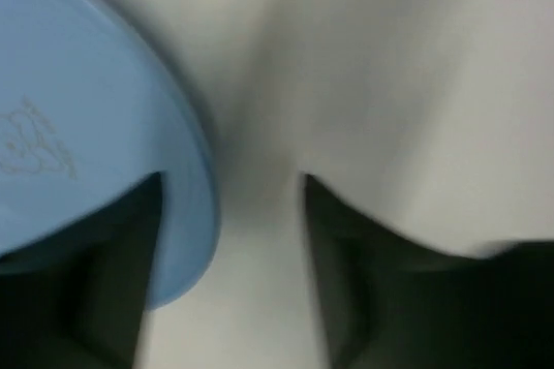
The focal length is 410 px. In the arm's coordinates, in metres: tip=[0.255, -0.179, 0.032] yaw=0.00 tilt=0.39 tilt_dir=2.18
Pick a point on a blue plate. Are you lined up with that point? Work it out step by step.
Blue plate: at (30, 112)
Going straight down, the gripper lands at: (246, 148)
Gap right in the picture ~ -0.094 m
Gap up in the picture ~ 0.011 m
Picture right, in the arm's axes = (cos(yaw), sin(yaw)) = (cos(0.00), sin(0.00)) = (1.000, 0.000)
Picture up, in the arm's axes = (-sin(yaw), cos(yaw)) = (0.000, 1.000)
Move = gap right * picture right + gap up * picture up = -0.094 * (1.000, 0.000) + 0.011 * (0.000, 1.000) = (-0.094, 0.011) m
New position = tip + move = (0.255, -0.179) + (-0.094, 0.011) = (0.161, -0.168) m
Length of the move = sqrt((-0.094)**2 + 0.011**2) = 0.095 m
Lined up (within 0.02 m)? 0.095 >= 0.02, so no
